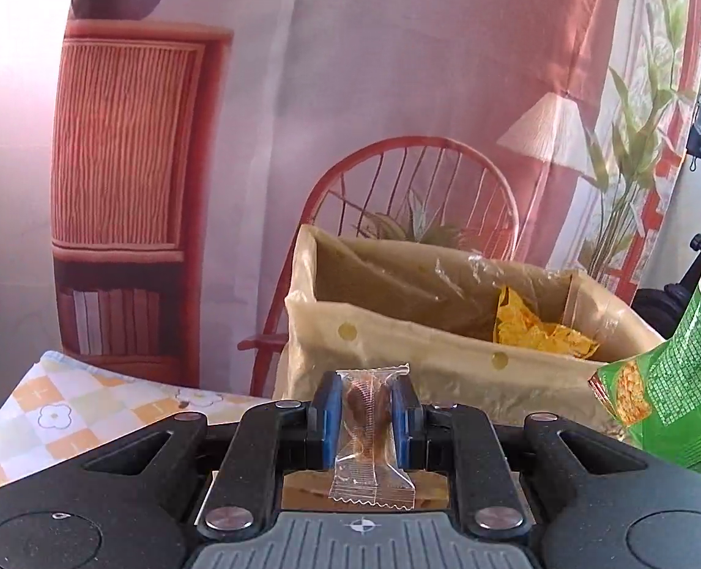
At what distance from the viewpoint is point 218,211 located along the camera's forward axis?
0.56 m

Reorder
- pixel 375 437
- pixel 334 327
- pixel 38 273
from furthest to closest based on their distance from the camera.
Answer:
1. pixel 38 273
2. pixel 334 327
3. pixel 375 437

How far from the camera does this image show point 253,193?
572mm

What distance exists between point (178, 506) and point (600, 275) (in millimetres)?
1043

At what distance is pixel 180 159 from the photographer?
1.678 ft

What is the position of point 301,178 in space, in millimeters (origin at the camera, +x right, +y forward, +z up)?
(-65, 588, 139)

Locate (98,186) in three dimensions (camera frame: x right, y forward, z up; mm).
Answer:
(-305, 486, 117)

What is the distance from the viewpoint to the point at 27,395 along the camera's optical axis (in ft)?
1.34

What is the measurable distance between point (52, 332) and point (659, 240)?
179.9 centimetres

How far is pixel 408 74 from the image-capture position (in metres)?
0.57

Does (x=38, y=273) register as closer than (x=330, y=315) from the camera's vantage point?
No

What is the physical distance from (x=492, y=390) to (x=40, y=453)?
0.41 m

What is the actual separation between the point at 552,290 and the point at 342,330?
0.968 ft

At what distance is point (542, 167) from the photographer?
723mm

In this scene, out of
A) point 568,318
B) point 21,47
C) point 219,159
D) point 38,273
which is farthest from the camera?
point 38,273

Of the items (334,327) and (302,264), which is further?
(302,264)

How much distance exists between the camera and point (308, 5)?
0.48 metres

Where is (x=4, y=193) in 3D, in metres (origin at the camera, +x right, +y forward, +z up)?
(-0.686, 0.702, 0.175)

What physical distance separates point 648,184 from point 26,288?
1381mm

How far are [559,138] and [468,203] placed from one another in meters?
0.22

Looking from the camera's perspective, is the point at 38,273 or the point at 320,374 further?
the point at 38,273

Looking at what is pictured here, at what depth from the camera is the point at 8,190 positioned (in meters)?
0.70

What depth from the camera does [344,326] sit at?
24.5 centimetres
